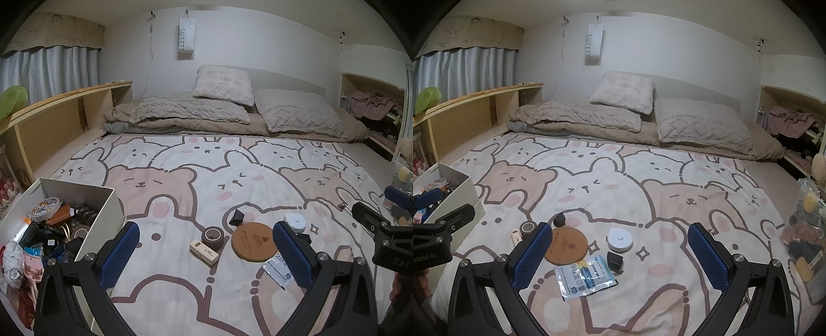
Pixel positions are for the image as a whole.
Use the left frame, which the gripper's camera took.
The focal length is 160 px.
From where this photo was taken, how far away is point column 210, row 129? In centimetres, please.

81.1 cm

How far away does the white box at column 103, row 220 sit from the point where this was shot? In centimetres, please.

19.9 cm

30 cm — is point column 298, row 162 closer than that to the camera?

no

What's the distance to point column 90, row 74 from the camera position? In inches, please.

31.6 in

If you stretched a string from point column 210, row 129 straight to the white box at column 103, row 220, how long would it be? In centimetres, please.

71.3 cm

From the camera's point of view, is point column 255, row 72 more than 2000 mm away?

no

